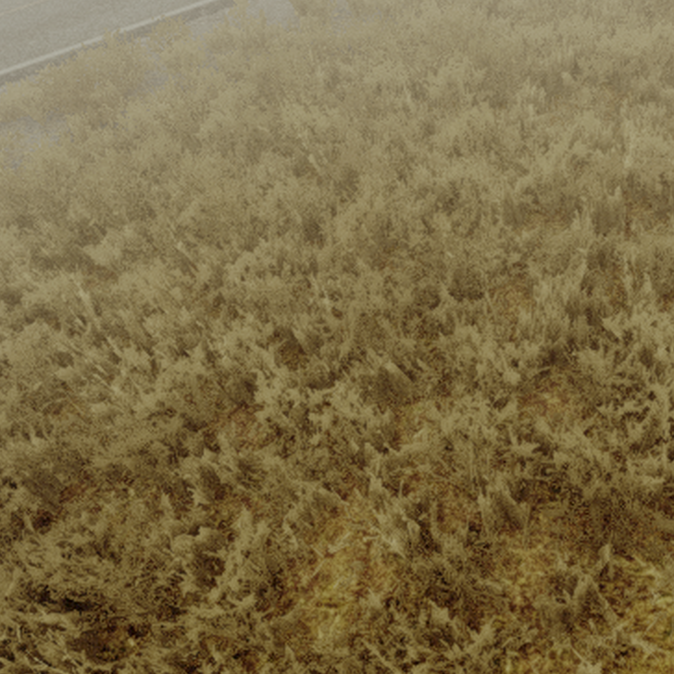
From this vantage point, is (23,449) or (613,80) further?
(613,80)

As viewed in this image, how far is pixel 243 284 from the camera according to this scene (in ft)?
15.8

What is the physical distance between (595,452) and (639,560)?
69cm

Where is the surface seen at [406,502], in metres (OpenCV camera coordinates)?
(0.37, 0.87, 3.00)

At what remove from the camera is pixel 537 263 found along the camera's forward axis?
13.2ft

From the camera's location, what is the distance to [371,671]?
2.33 meters

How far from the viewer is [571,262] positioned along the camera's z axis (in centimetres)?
382

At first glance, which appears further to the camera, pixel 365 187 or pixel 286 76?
pixel 286 76

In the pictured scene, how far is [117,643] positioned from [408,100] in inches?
204

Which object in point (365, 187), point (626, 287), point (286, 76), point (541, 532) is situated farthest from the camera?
point (286, 76)

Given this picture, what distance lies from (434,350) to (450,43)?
4.04 meters

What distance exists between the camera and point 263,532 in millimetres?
2951

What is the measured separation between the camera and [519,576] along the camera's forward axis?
2.74 m

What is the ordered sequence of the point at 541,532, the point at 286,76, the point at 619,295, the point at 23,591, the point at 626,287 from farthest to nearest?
1. the point at 286,76
2. the point at 619,295
3. the point at 626,287
4. the point at 23,591
5. the point at 541,532

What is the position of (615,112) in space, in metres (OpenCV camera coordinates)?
(2.65, -2.11, 5.48)

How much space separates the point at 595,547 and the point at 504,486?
1.74ft

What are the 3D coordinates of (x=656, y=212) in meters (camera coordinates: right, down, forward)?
(2.42, -0.94, 4.26)

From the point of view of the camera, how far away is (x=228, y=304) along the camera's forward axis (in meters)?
4.90

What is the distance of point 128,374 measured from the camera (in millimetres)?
4423

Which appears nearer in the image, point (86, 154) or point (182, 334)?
point (182, 334)

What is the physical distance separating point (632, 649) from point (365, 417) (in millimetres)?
1801

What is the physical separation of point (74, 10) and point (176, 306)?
401 inches

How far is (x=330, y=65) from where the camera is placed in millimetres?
7555
